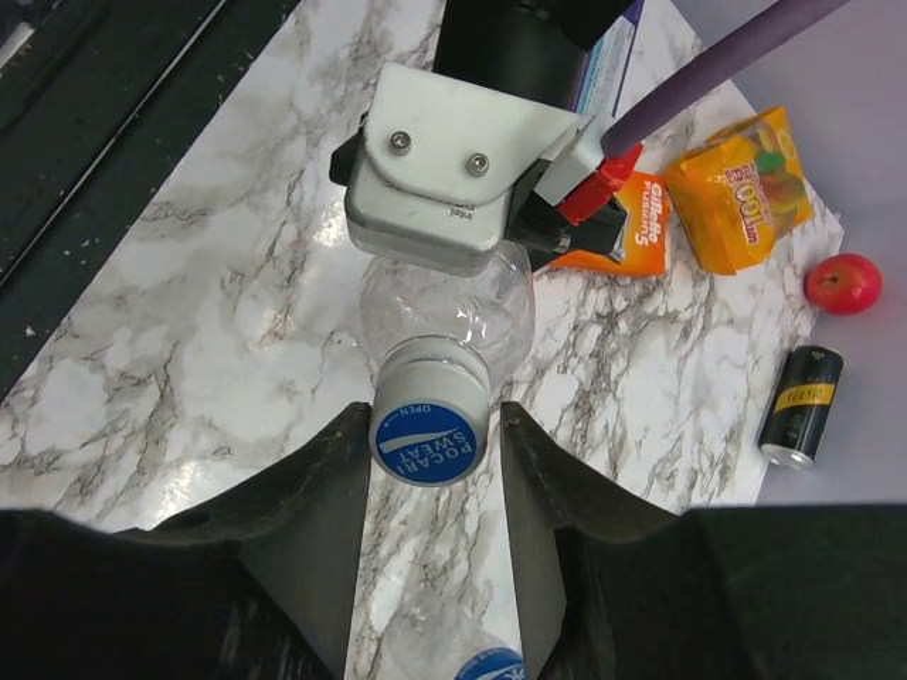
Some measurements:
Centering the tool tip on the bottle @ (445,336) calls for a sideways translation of 0.3 centimeters to the right.
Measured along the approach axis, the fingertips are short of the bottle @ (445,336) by 2.1 centimeters.
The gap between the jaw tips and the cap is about 1.8 centimeters.
